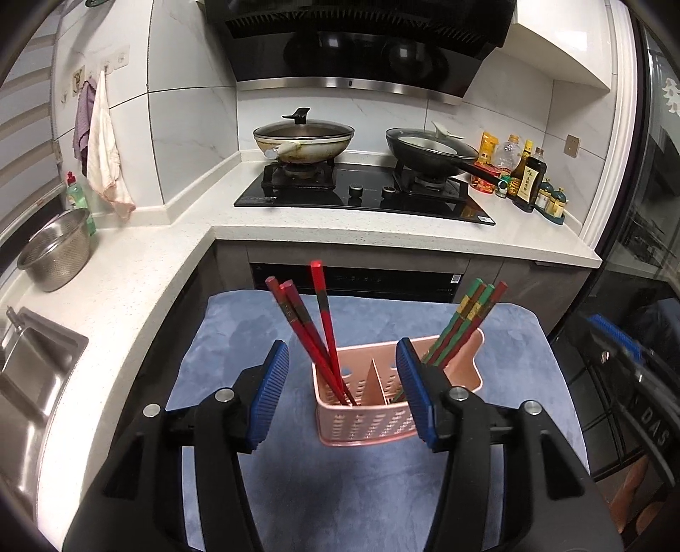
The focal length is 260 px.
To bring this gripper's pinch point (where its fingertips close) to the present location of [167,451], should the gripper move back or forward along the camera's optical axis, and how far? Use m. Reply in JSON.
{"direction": "back", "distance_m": 0.078}

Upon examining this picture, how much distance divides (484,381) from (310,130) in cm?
76.3

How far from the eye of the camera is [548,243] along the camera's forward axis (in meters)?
0.651

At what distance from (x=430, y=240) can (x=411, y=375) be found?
56.0 centimetres

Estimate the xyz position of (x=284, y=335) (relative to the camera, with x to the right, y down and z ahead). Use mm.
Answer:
(-93, 99, 420)

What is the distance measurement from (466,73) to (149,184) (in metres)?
1.081

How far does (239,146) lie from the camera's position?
0.991 metres

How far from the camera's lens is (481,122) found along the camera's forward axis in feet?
2.915

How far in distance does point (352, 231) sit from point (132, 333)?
0.495 meters

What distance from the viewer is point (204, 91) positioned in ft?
1.967

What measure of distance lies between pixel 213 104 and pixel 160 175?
386mm

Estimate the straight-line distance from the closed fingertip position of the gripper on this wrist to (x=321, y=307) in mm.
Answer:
61

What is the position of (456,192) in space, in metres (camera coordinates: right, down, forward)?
(0.400, -0.286, 0.809)

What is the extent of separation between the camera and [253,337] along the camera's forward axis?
16.16 inches

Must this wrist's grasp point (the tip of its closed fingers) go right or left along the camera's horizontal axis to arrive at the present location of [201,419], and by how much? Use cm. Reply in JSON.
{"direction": "left", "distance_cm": 4.1}

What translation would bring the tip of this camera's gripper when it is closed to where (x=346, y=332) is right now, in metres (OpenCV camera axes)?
(0.009, 0.061, 0.301)

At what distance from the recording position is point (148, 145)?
44.1cm

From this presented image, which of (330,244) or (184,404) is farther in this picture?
(330,244)

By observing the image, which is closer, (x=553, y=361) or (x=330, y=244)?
(x=553, y=361)

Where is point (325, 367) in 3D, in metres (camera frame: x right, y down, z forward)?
(-0.014, 0.084, 0.228)

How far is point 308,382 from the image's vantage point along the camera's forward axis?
358mm

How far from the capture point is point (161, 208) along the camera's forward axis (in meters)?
0.543

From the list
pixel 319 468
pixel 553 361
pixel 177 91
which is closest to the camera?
pixel 319 468

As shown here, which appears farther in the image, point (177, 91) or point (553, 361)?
point (177, 91)

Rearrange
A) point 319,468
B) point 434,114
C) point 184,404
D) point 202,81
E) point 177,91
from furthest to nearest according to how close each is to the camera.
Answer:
point 434,114
point 202,81
point 177,91
point 184,404
point 319,468

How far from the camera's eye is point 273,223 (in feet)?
1.955

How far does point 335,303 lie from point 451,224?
15.78 inches
